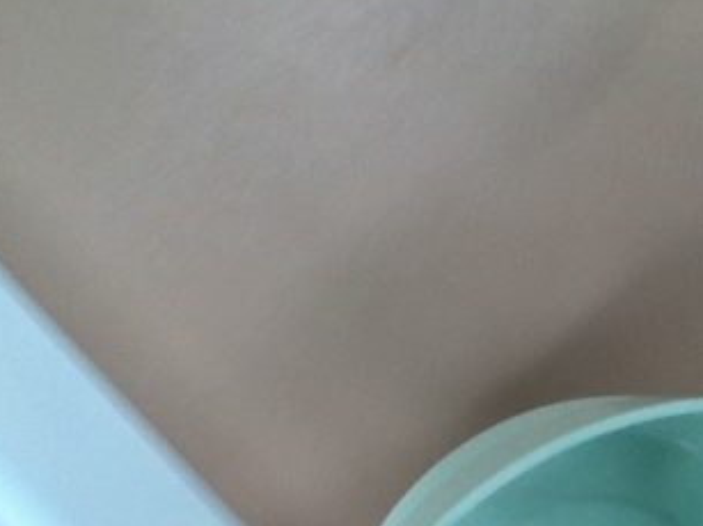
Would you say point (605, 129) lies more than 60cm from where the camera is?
no
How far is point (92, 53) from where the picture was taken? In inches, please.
11.9
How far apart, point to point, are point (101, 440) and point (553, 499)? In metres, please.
0.169
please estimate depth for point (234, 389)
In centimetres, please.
31.7
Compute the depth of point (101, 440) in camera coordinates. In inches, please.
11.7
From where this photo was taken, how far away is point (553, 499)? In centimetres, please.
18.5
